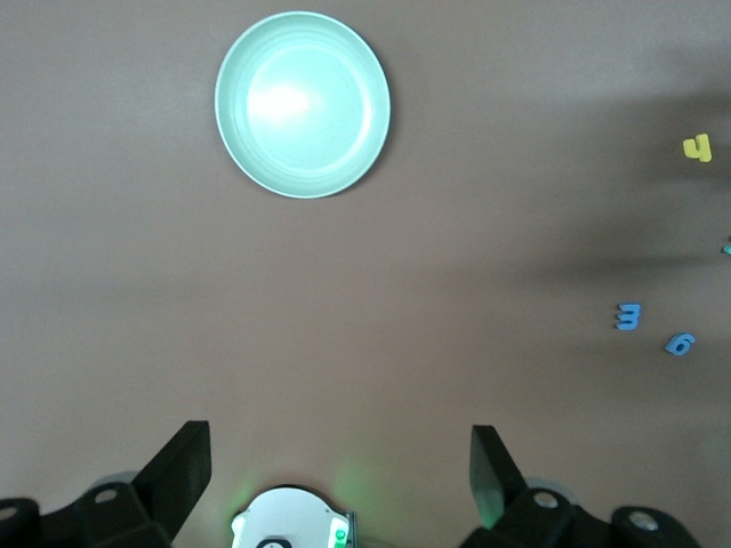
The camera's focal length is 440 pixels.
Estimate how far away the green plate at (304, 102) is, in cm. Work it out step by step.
Actual size ≈ 20.2 cm
Edge pixels: (214, 105), (391, 105)
Size in pixels = 391 - 214 = 177 px
Depth = focal length * actual size / size in pixels = 440 * 20.2 / 177 = 50.2 cm
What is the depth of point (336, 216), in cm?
56.4
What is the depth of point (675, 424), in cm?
64.6
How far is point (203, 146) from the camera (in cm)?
54.2
